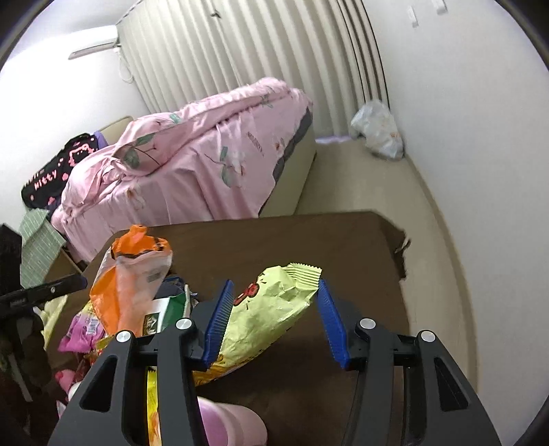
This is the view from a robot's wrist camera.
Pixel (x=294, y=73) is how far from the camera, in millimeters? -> Pixel (x=294, y=73) sits about 1588 mm away.
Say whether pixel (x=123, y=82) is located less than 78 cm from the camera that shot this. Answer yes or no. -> no
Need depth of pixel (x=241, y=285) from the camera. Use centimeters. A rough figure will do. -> I'd estimate 23 cm.
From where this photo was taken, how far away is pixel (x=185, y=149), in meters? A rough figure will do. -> Around 0.42 m.
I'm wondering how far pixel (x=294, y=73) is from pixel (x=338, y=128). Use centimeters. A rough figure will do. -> I get 69 cm.
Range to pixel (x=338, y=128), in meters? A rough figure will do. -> Approximately 1.85 m.
